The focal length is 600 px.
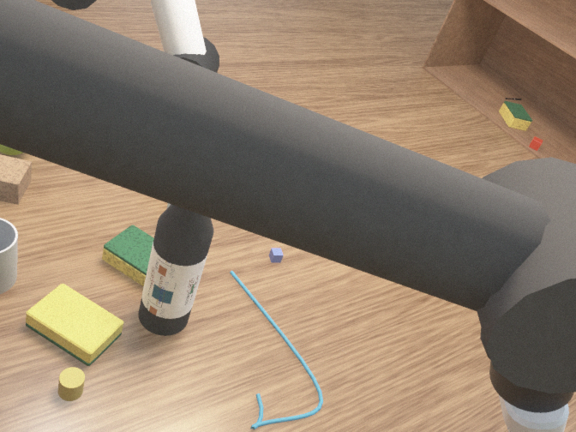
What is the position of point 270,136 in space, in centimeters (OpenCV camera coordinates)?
(-0.9, -4.1, 31.5)

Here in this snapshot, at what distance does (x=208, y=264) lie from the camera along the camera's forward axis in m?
1.029

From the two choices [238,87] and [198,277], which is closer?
[238,87]

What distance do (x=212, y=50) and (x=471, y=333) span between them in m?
0.756

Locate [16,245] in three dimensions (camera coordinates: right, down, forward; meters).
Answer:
(-0.381, 0.042, 0.843)

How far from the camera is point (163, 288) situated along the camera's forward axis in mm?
828

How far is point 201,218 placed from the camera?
2.539 ft

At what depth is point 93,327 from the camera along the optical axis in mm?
831

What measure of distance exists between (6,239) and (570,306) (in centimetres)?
78.4

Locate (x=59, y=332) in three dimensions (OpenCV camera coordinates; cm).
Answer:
(-30.8, 15.6, 80.9)

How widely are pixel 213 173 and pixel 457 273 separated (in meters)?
0.149

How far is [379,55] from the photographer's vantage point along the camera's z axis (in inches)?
77.54

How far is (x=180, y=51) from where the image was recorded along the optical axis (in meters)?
1.179

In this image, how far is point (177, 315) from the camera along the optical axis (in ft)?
2.849

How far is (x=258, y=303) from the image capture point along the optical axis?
986 mm

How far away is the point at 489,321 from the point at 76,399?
599 mm

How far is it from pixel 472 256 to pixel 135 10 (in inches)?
61.97

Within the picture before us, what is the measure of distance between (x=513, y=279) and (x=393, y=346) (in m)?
0.692

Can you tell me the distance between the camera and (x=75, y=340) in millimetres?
806
